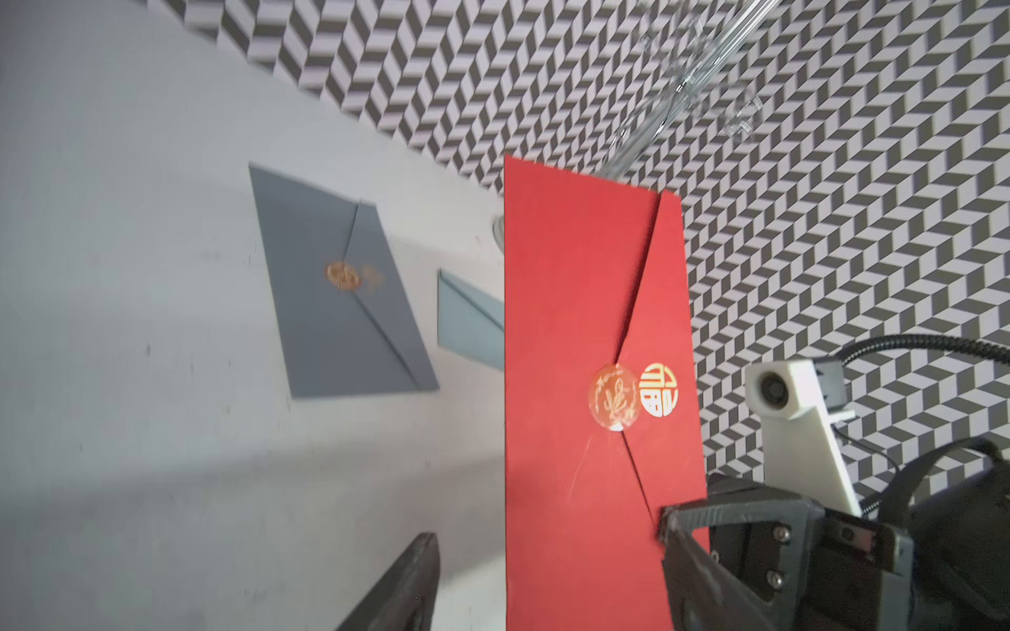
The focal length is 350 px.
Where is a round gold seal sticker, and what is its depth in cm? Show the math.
Position in the image: (614, 401)
Edge pixels: (588, 397), (638, 398)
Span in the image = √((638 − 588)² + (398 − 397)²) = 50 px
Physical span ≈ 2.6 cm
Depth = focal length × physical span / span in the image = 350 × 2.6 / 50 = 18.2 cm
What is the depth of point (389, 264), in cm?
36.8
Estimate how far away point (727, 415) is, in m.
0.646
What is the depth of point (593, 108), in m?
0.656
